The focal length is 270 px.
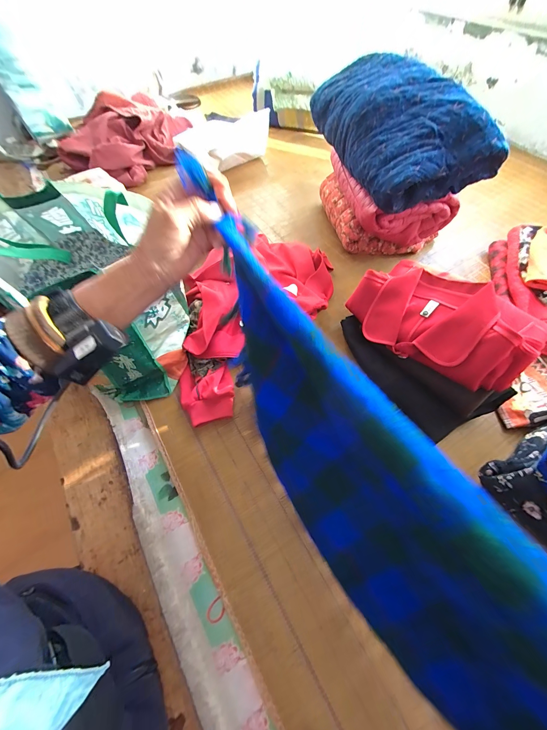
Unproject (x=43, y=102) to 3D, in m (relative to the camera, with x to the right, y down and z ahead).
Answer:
(-0.907, -1.034, 1.071)

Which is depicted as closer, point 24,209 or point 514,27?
point 24,209

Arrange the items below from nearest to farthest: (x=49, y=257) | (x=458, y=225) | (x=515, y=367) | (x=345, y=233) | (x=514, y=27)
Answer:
(x=515, y=367) → (x=49, y=257) → (x=345, y=233) → (x=458, y=225) → (x=514, y=27)

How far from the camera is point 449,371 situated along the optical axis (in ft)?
1.65

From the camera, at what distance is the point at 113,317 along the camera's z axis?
0.29 meters

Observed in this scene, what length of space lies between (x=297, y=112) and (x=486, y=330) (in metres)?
1.26

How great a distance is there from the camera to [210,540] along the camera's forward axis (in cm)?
49.4

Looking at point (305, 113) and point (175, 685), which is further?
point (305, 113)

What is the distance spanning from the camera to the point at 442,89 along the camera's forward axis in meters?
0.58

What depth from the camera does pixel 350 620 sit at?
0.43 m

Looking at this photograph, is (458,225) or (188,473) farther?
(458,225)

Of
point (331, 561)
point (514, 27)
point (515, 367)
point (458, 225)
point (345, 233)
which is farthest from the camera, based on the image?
point (514, 27)

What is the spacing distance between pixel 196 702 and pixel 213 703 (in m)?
0.03

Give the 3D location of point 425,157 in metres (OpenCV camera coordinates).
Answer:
(0.308, -0.420, 0.551)

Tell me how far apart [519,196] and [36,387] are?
1.42m

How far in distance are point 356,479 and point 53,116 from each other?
66.66 inches

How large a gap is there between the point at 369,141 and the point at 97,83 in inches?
47.18

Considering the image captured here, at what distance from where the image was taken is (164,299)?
510mm

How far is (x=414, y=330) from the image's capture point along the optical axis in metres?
0.54

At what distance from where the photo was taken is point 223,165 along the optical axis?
1.05 m

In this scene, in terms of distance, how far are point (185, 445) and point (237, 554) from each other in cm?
22.1

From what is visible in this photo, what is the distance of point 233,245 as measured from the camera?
27.6cm

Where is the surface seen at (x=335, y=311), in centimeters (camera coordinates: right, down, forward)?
(16.8, -14.7, 74.1)
